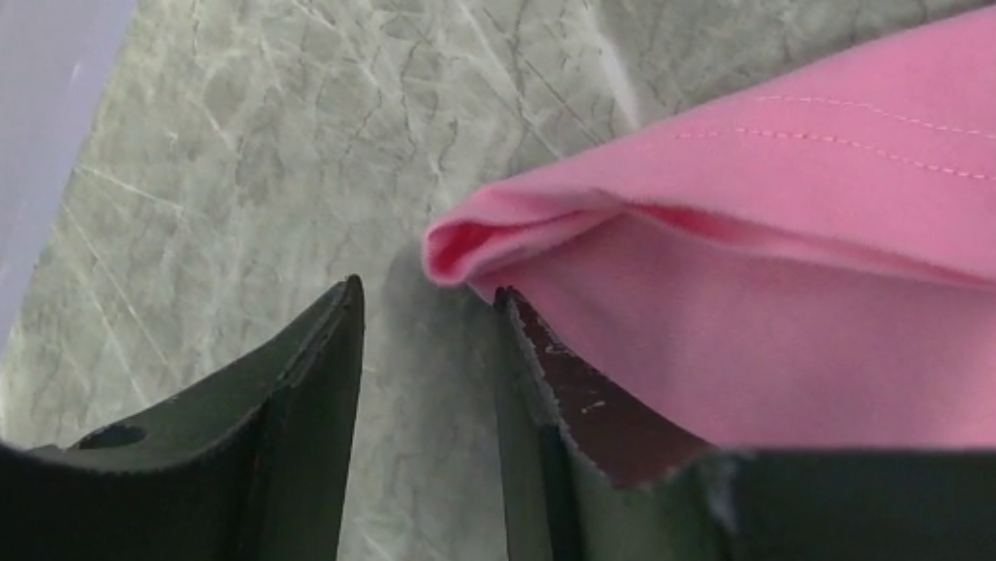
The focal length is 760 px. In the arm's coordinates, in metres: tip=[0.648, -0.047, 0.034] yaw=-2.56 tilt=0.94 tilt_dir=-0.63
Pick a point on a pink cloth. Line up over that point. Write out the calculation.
Pink cloth: at (827, 257)
Going straight down, the gripper lands at: (453, 298)
Gap right in the picture ≈ 0.071 m
Gap up in the picture ≈ 0.012 m
Picture right, in the arm's axes = (cos(yaw), sin(yaw)) = (cos(-2.56), sin(-2.56)) = (-0.836, -0.549)
Picture up, in the arm's axes = (-sin(yaw), cos(yaw)) = (0.549, -0.836)
Move = gap right · picture right + gap up · picture up = 0.071 · (-0.836, -0.549) + 0.012 · (0.549, -0.836) = (-0.053, -0.049) m
Goal = tip + move = (0.648, -0.047) + (-0.053, -0.049) = (0.595, -0.096) m
Distance to move = √((-0.053)² + (-0.049)²) = 0.072 m
Lined up before the move (within 0.02 m)? 0.072 ≥ 0.02, so no
